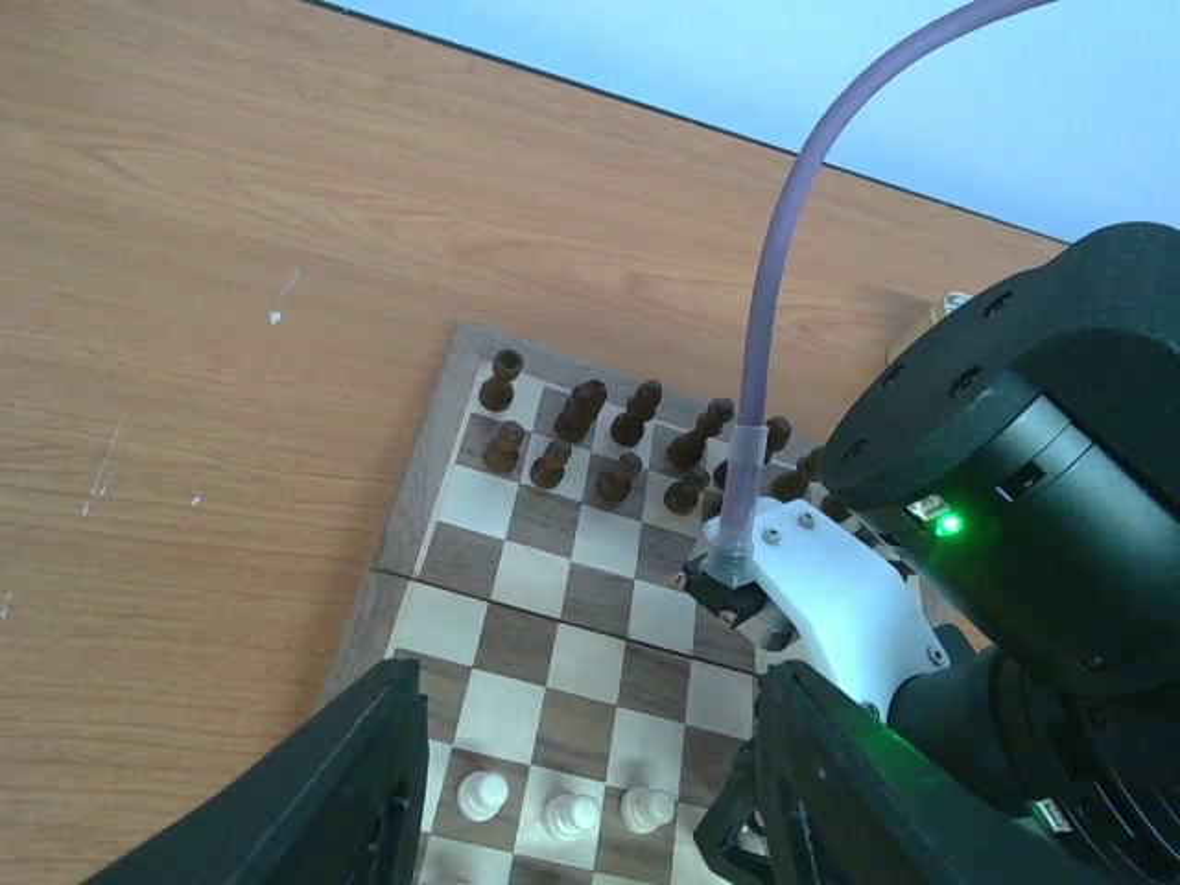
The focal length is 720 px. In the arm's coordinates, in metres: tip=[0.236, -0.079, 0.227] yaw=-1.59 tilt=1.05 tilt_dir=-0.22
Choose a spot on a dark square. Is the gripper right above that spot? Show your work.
Dark square: pixel (576, 729)
Where the gripper would land: (415, 834)
Offset right in the picture ≈ 0.058 m
Offset up in the picture ≈ 0.039 m
Picture right, in the arm's axes = (cos(yaw), sin(yaw)) = (cos(-1.59), sin(-1.59)) = (-0.019, -1.000)
Picture up, in the arm's axes = (-sin(yaw), cos(yaw)) = (1.000, -0.019)
Move = offset right * picture right + offset up * picture up = 0.058 * (-0.019, -1.000) + 0.039 * (1.000, -0.019) = (0.038, -0.059) m
New position = tip + move = (0.236, -0.079) + (0.038, -0.059) = (0.274, -0.138) m
Distance to move = sqrt(0.038^2 + (-0.059)^2) = 0.070 m
Lined up (within 0.02 m)? 0.070 >= 0.02, so no
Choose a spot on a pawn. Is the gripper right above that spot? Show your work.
Pawn: pixel (502, 452)
Where the gripper would land: (415, 834)
Offset right in the picture ≈ 0.018 m
Offset up in the picture ≈ 0.152 m
Picture right, in the arm's axes = (cos(yaw), sin(yaw)) = (cos(-1.59), sin(-1.59)) = (-0.019, -1.000)
Picture up, in the arm's axes = (-sin(yaw), cos(yaw)) = (1.000, -0.019)
Move = offset right * picture right + offset up * picture up = 0.018 * (-0.019, -1.000) + 0.152 * (1.000, -0.019) = (0.152, -0.021) m
New position = tip + move = (0.236, -0.079) + (0.152, -0.021) = (0.388, -0.100) m
Distance to move = sqrt(0.152^2 + (-0.021)^2) = 0.153 m
Lined up (within 0.02 m)? 0.153 >= 0.02, so no
